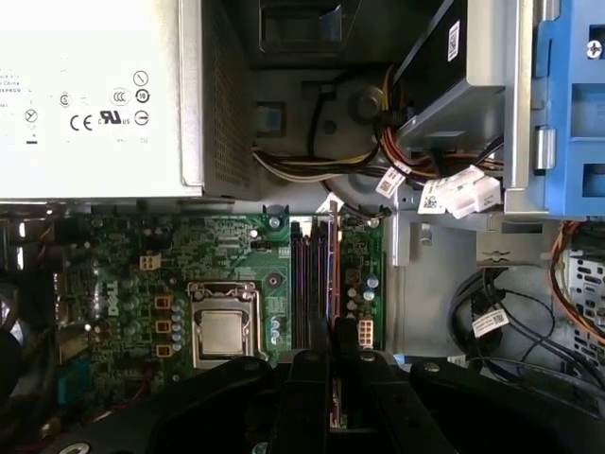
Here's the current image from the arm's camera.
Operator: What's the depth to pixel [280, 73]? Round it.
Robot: Roughly 28 centimetres.
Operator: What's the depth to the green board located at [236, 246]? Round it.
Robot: Roughly 28 centimetres.
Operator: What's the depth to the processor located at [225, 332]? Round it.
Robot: Roughly 28 centimetres.
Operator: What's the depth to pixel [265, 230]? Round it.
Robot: Roughly 28 centimetres.
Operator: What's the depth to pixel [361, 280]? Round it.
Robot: Roughly 27 centimetres.
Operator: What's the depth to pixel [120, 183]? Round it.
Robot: Roughly 13 centimetres.
